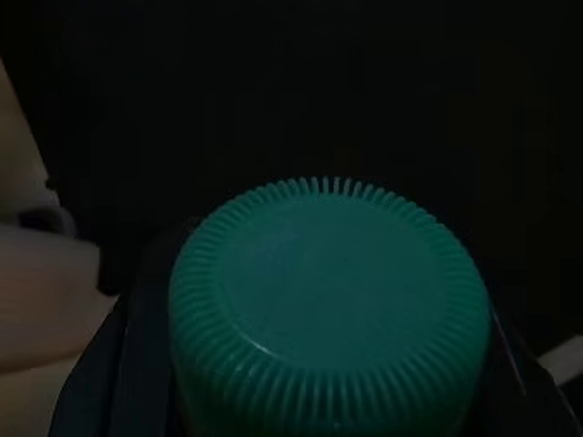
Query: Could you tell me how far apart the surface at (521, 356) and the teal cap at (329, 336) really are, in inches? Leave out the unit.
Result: 1.1
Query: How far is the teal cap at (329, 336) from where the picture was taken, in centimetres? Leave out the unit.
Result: 6.4
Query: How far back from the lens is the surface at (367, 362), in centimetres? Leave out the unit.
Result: 6.2
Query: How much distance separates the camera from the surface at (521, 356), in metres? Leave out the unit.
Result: 0.081
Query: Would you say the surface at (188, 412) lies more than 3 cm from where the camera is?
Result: Yes
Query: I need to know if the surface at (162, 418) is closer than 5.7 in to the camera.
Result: Yes
